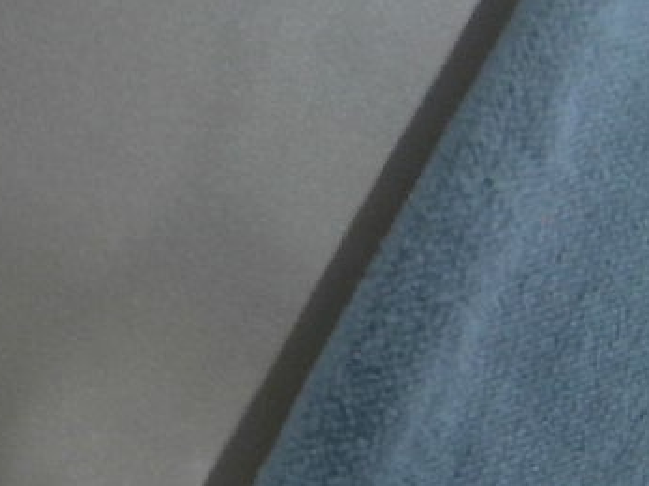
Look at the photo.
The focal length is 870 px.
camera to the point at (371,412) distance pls 155mm
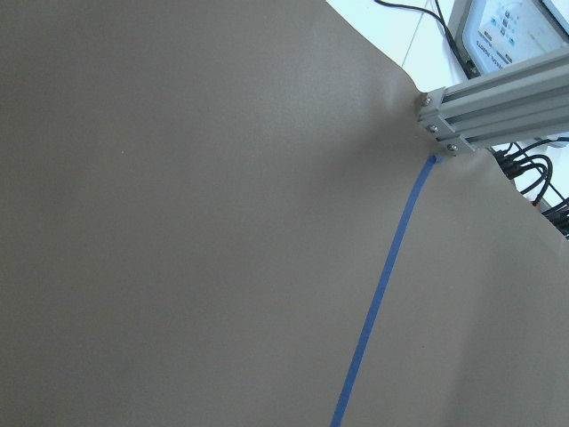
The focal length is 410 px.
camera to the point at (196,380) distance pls 273mm
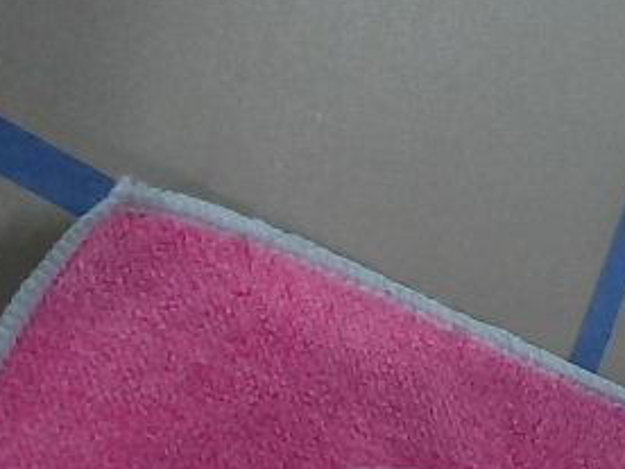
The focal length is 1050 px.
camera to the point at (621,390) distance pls 274mm
